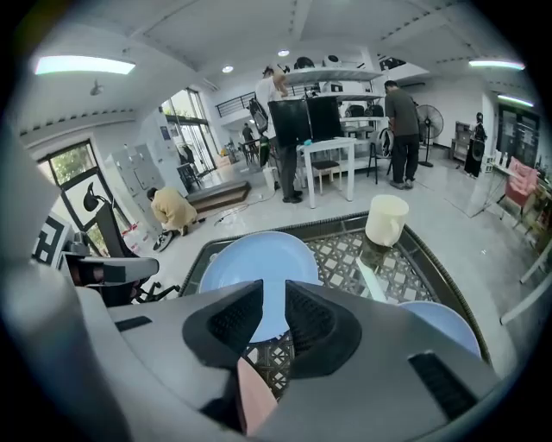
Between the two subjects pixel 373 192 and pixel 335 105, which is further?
pixel 373 192

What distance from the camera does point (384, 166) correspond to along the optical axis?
7.059 feet

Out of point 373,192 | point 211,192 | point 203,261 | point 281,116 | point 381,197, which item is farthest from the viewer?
point 211,192

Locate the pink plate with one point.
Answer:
(255, 401)

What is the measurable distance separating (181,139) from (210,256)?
5070 millimetres

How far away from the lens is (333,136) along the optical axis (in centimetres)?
126.9

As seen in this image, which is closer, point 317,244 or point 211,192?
point 317,244

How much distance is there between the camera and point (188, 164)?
11.057ft

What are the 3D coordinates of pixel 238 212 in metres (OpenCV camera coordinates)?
(-0.604, -0.089, 2.004)

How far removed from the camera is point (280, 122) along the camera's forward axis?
1.063m

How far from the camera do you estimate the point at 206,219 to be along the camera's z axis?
2.098 meters

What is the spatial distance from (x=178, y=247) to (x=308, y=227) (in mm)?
2004

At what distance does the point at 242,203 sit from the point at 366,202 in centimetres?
189.6

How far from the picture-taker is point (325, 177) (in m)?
2.280

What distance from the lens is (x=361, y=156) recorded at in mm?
2344

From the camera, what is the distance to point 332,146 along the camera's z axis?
1.181 m

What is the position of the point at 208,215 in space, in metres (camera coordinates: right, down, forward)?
(-1.249, -0.055, 2.214)

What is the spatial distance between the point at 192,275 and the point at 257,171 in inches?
113.25
